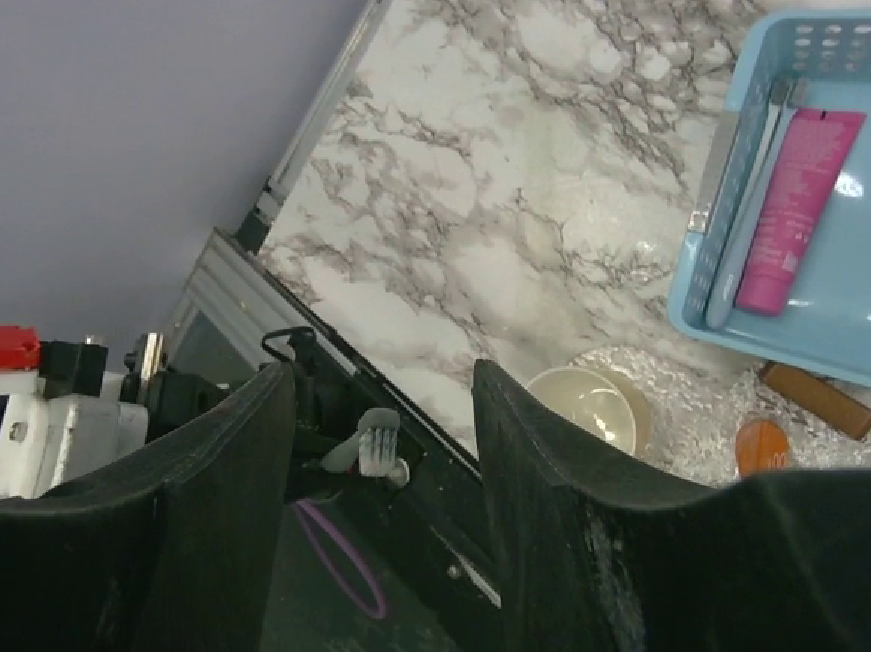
[request] Would moving right or moving left take the gripper away from the pink tube at (817, 139)?
(a) left (b) right
[reply] (a) left
[request] Would the fingertips undershoot the toothbrush at (787, 91) if the gripper advanced 40 cm?
(a) No (b) Yes
[reply] (a) No
[request] In the camera image, which side of the toothbrush at (787, 91) is the hand on: right or left?
(a) right (b) left
[reply] (b) left
[request] Does the gripper overshoot the blue basket at (825, 334) with its fingertips when it advances 30 cm in its pointing direction?
(a) Yes (b) No
[reply] (a) Yes
[request] To get to the blue basket at (825, 334), does the toothbrush at (787, 91) need to travel up or down in the frame?
(a) down (b) up
[reply] (a) down
[request] Select left or right: which side of the blue basket at (825, 334) is the hand on in the photo?
(a) right (b) left
[reply] (b) left
